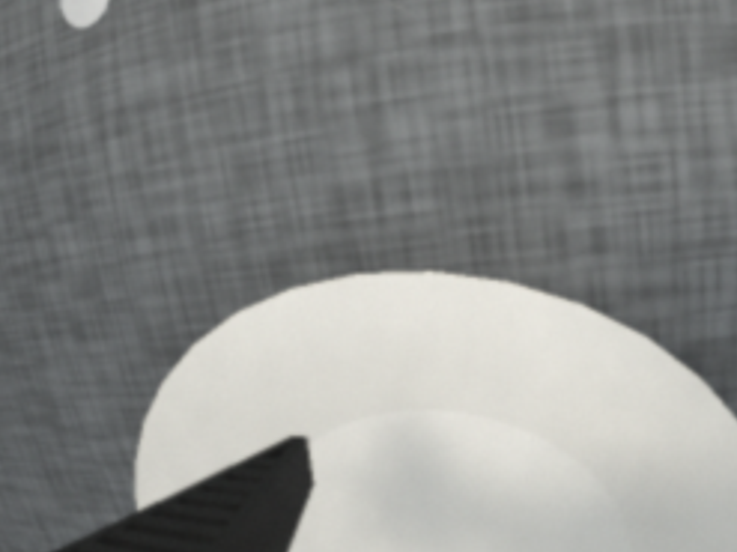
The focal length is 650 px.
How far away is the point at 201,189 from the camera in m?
0.20

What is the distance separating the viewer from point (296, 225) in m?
0.20

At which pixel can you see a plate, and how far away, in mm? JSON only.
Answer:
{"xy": [475, 463], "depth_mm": 200}

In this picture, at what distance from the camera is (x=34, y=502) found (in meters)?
0.28

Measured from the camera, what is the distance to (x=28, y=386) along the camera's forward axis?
0.25 metres

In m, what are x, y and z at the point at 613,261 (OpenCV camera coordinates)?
(0.069, -0.004, 0.174)

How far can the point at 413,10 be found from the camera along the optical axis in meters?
0.17

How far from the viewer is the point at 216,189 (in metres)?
0.20

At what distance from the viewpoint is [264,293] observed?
207 millimetres

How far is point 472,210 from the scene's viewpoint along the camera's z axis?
0.18 m

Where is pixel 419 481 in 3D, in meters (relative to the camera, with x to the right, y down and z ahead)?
(0.015, 0.068, 0.208)
